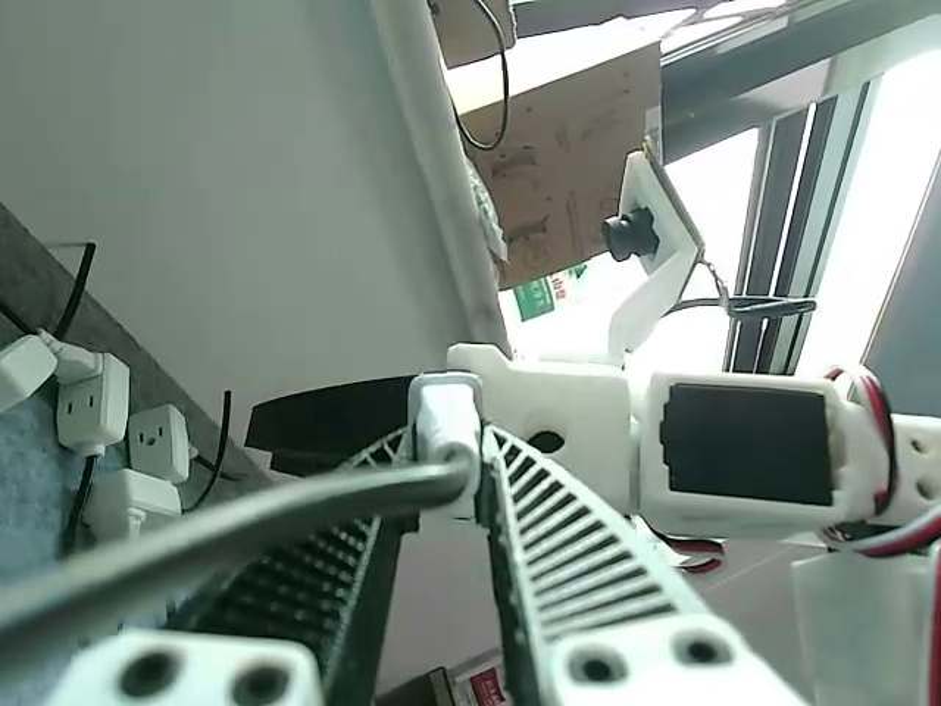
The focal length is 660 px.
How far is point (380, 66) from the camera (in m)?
0.408
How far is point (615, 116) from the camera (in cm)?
53.8
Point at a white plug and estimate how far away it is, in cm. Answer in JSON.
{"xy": [93, 405], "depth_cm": 33.1}
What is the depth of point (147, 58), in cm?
36.3
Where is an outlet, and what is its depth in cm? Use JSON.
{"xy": [158, 440], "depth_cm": 38.3}
